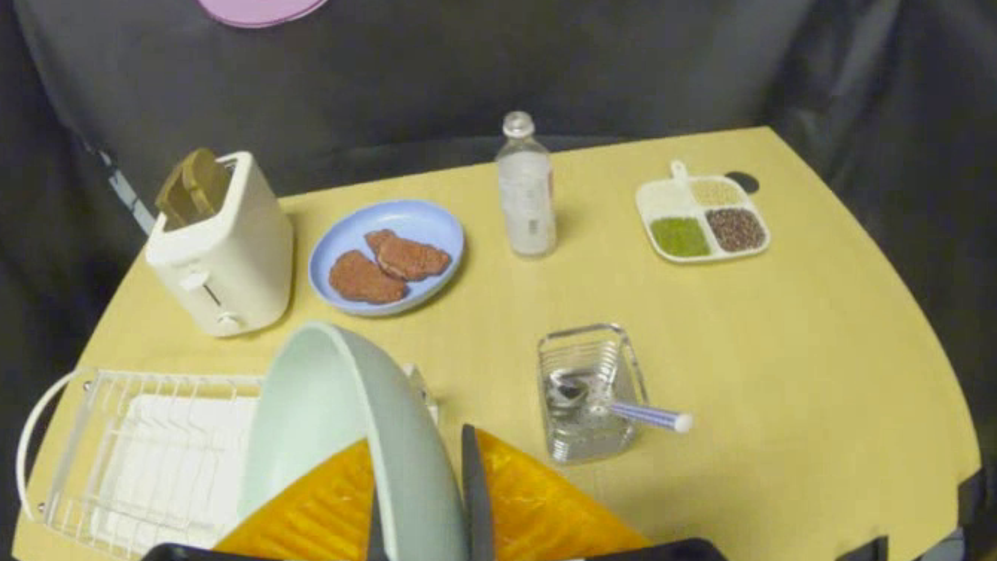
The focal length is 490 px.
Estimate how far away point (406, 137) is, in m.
0.87
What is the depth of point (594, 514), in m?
0.09
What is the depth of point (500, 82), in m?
0.77
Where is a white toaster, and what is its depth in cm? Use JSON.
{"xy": [219, 258], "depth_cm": 49.0}
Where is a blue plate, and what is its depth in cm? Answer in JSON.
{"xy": [417, 220], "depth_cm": 65.5}
